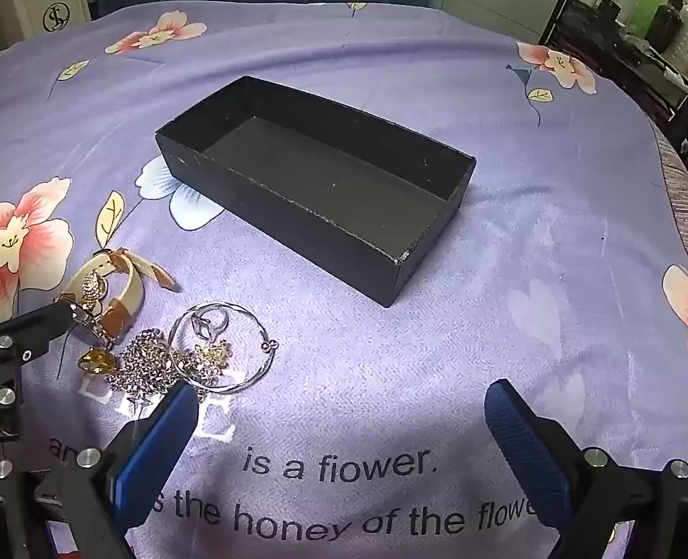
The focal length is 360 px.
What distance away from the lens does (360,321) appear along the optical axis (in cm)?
18.3

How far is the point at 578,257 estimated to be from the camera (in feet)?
0.670

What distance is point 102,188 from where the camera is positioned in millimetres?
238

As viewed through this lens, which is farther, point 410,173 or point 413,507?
point 410,173

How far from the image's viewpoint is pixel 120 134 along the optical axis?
0.274 meters

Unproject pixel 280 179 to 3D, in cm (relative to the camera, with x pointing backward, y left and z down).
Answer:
(-23.9, 4.4, -7.0)

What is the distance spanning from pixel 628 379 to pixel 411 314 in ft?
0.475

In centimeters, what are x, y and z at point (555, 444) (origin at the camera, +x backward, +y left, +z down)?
(-7.0, -5.3, 4.1)

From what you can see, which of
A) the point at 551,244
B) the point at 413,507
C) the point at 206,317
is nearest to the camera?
the point at 413,507

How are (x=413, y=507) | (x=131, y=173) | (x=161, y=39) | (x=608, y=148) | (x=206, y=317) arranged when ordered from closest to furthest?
(x=413, y=507), (x=206, y=317), (x=131, y=173), (x=608, y=148), (x=161, y=39)

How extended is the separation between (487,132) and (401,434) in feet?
0.841

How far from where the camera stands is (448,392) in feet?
0.520

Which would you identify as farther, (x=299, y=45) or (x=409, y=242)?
(x=299, y=45)

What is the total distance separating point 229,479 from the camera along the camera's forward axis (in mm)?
132

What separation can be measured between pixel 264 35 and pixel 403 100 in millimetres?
202

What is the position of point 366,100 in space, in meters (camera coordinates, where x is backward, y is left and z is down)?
(-0.294, -0.021, -0.164)

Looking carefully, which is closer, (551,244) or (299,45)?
(551,244)

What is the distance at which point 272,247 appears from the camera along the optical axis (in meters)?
0.208

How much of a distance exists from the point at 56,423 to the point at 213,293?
127mm

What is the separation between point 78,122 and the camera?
0.277m

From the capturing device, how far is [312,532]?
118mm

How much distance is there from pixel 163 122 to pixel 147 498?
1.058 feet

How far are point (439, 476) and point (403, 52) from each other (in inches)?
15.45
